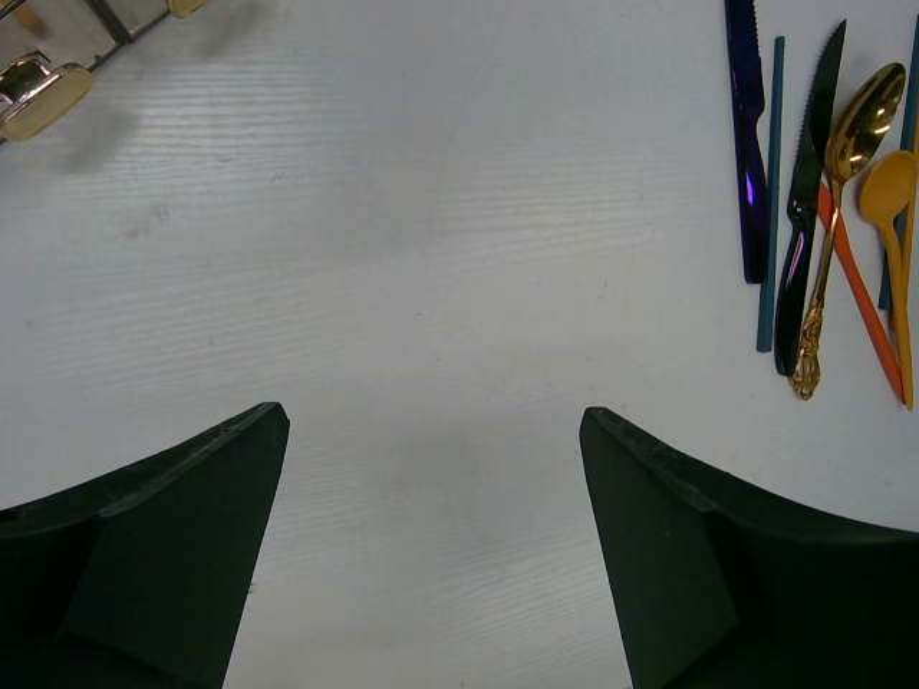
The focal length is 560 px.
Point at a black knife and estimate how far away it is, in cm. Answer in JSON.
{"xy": [814, 132], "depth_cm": 33.5}
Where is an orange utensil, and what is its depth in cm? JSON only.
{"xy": [885, 352], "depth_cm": 37.5}
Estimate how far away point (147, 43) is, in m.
0.24
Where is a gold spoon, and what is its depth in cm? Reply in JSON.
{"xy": [863, 125], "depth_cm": 32.3}
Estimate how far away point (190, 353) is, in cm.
26.6
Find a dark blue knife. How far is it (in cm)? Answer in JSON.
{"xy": [748, 96], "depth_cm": 32.1}
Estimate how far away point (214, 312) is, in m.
0.27
